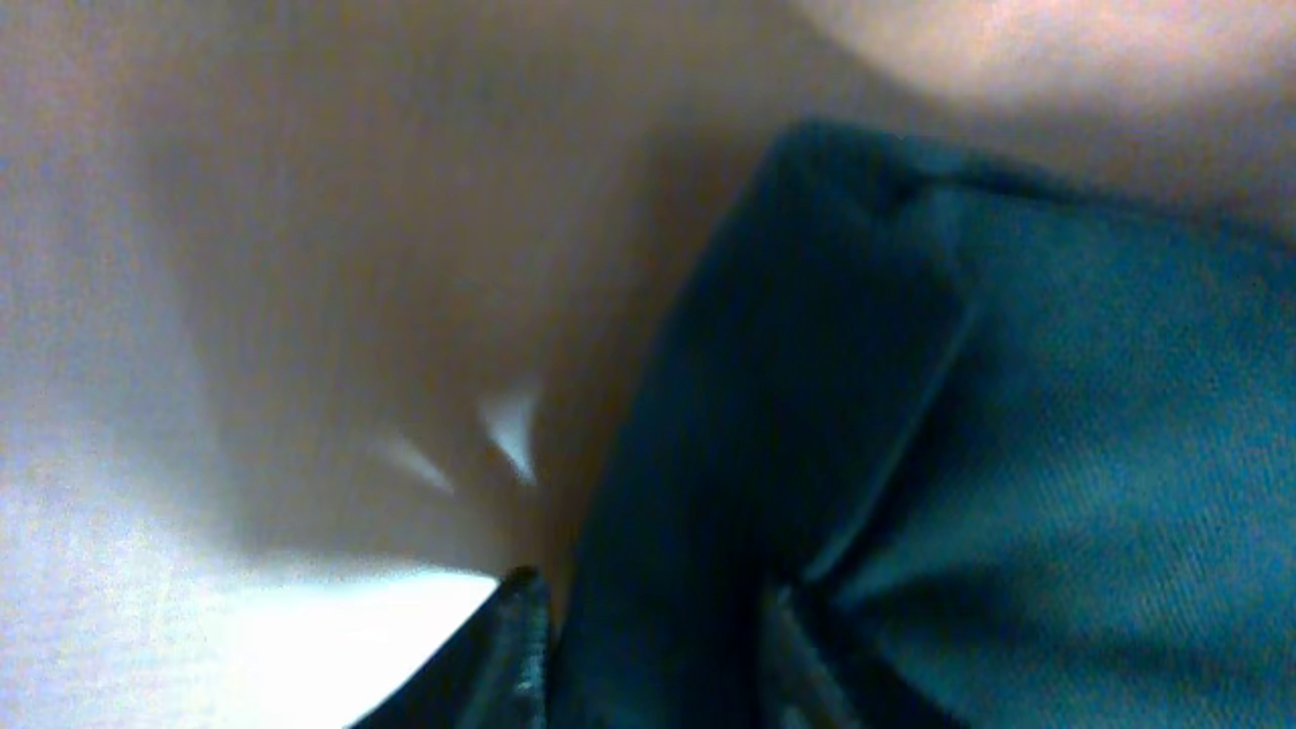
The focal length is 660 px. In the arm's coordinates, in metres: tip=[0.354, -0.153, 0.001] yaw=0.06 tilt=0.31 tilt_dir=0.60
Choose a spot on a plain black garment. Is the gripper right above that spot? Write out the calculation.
Plain black garment: at (956, 444)
Spot straight below the gripper: (643, 592)
Error right in the image ≈ 0.049 m
Error up in the image ≈ 0.019 m
Image right, in the arm's axes = (cos(yaw), sin(yaw)) = (cos(0.06), sin(0.06)) = (0.998, 0.060)
Image up, in the arm's axes = (-sin(yaw), cos(yaw)) = (-0.060, 0.998)
Move = error right × image right + error up × image up = 0.049 × (0.998, 0.060) + 0.019 × (-0.060, 0.998) = (0.048, 0.022) m
New position = tip + move = (0.354, -0.153) + (0.048, 0.022) = (0.402, -0.131) m
Length of the move = √(0.048² + 0.022²) = 0.053 m
Lined up (within 0.02 m)? 0.053 ≥ 0.02, so no
